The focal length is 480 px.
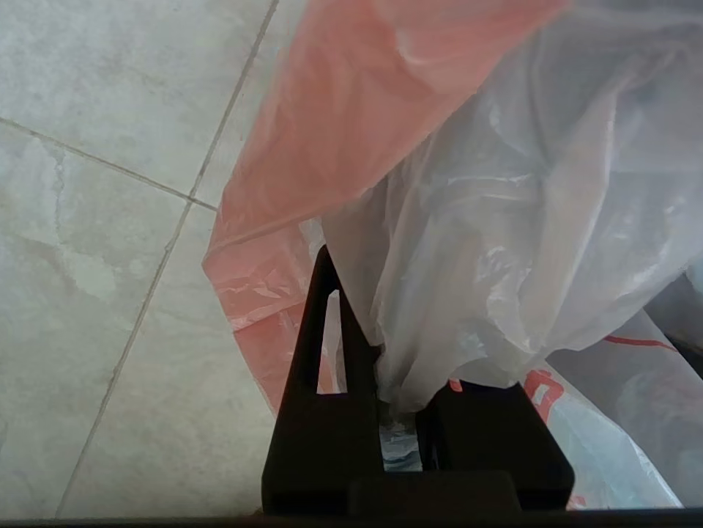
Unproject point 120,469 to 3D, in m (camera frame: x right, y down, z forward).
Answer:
(-0.222, 0.196, 0.444)

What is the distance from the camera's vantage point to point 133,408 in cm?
41.7

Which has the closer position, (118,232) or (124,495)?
(118,232)

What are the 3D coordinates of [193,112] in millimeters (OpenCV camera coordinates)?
(-111, -106, 330)

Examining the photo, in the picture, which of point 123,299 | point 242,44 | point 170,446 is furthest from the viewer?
point 170,446

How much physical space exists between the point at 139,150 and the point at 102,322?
0.145m

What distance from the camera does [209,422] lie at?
0.441 m

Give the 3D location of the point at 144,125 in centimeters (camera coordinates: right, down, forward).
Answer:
(-14.5, -9.6, 32.7)

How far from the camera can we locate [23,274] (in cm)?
35.0

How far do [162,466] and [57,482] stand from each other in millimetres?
97

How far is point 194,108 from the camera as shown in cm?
32.9

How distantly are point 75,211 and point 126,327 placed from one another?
0.102m

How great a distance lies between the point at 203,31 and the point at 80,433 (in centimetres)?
35.5

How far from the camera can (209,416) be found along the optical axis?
1.434 feet

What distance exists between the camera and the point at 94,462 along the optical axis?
1.424ft

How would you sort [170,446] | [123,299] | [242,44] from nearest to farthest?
[242,44] → [123,299] → [170,446]

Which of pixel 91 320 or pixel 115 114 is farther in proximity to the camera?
pixel 91 320

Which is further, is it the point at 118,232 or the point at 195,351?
the point at 195,351

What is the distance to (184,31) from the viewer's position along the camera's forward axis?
0.310 m

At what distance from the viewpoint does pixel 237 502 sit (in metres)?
0.493

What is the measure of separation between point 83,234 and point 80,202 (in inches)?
0.96

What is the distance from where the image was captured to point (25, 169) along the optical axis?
0.322 metres

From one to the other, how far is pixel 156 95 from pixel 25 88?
0.081 meters
